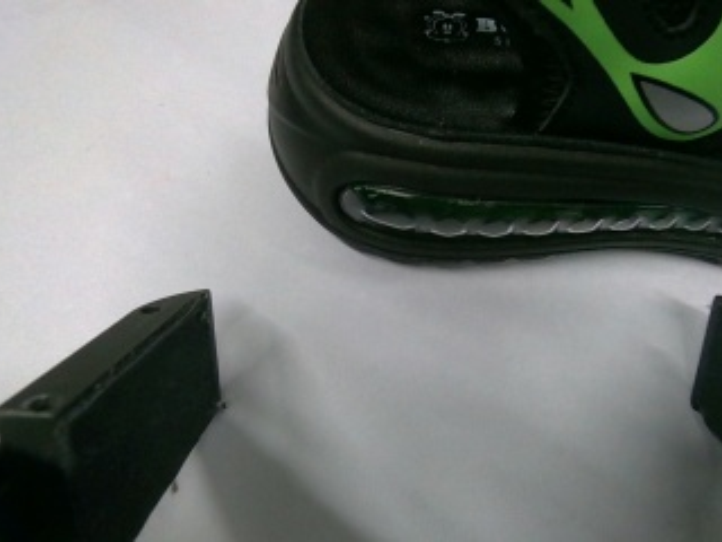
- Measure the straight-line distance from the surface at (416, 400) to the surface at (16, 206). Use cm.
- ~10.7 cm
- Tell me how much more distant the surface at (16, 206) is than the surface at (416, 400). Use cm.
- About 3.0 cm.
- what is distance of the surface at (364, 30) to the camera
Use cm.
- The camera is 9.1 cm from the surface at (364, 30).
